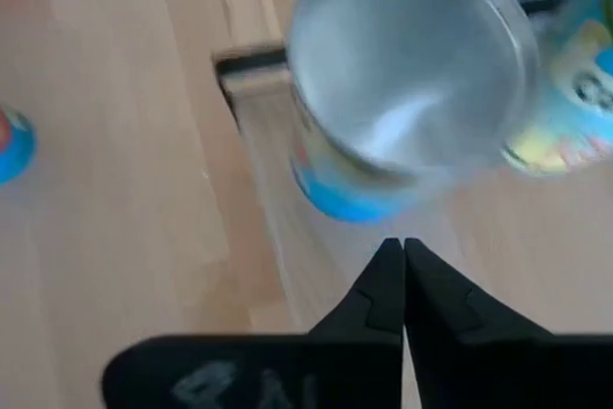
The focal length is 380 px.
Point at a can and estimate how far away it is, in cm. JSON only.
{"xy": [13, 138], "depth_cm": 28.3}
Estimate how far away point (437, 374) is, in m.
0.070
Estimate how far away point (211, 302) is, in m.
0.303
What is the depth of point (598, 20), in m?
0.124
